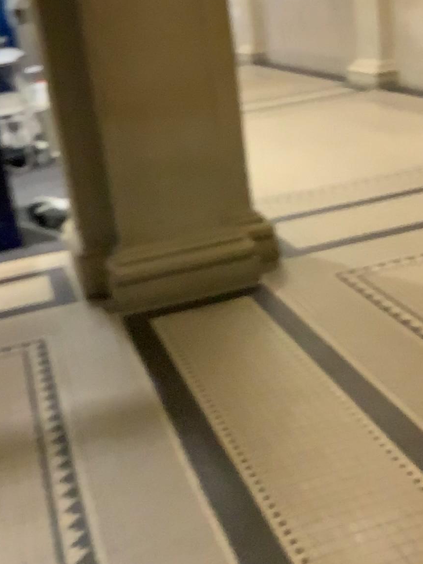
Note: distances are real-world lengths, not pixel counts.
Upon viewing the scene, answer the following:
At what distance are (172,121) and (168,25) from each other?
0.43 meters

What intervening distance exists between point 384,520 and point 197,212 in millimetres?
1976

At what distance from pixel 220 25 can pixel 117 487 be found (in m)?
2.17

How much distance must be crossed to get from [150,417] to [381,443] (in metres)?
0.81

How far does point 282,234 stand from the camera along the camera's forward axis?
4.38 meters

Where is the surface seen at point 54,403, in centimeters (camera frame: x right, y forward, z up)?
(-58, 299, -45)

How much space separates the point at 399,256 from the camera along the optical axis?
3.96 metres

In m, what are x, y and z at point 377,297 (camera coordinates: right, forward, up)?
(0.74, 3.52, -0.07)

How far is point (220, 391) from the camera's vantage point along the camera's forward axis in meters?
2.92

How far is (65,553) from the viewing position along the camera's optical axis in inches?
87.4

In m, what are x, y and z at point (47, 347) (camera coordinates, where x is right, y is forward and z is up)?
(-0.71, 3.45, -0.28)

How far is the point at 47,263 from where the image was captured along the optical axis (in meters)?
4.45

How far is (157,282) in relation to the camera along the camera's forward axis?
3749 mm

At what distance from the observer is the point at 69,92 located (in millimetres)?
3456

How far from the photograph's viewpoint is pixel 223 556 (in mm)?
2132

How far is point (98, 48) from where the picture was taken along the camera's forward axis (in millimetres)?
3428
